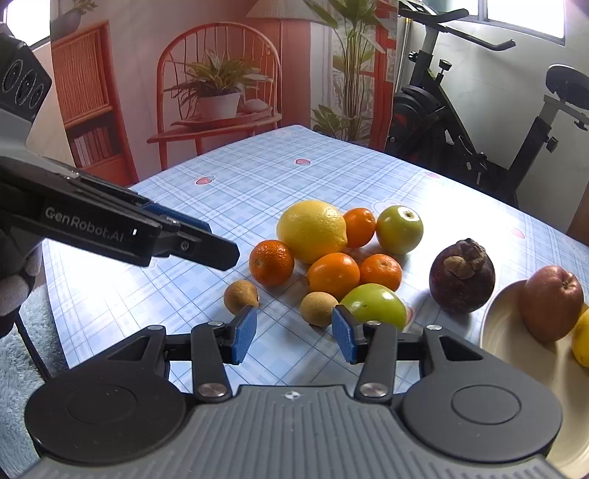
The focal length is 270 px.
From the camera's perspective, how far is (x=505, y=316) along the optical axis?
0.588 ft

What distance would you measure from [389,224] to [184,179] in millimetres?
311

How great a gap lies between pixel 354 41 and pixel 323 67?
0.562ft

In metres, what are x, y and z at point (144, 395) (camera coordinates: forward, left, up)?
(0.050, 0.034, -0.035)

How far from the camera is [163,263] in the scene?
0.252 m

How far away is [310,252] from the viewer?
223 millimetres

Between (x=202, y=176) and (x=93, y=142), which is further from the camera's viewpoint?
(x=93, y=142)

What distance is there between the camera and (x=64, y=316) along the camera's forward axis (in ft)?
0.629

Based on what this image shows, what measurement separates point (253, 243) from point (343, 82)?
0.890 metres

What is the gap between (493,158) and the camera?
972 mm

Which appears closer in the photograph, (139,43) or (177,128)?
(139,43)

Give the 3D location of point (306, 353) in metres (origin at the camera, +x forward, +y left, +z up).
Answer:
(0.179, -0.010, -0.075)

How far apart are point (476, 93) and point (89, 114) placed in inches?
61.07

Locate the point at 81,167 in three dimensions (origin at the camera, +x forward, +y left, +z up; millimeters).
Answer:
(690, 696, 256)

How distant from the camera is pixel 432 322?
0.195 metres

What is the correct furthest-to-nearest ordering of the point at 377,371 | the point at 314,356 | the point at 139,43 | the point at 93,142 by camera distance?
1. the point at 93,142
2. the point at 139,43
3. the point at 314,356
4. the point at 377,371

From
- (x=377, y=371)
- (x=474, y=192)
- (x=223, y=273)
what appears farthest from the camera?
(x=474, y=192)

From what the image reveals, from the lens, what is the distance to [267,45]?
71.6 centimetres

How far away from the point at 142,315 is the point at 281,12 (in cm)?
92.9

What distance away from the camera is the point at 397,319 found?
0.539 feet

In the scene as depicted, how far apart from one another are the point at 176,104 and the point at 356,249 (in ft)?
2.521

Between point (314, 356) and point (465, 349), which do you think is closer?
point (465, 349)

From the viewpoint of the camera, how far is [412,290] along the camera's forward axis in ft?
0.730
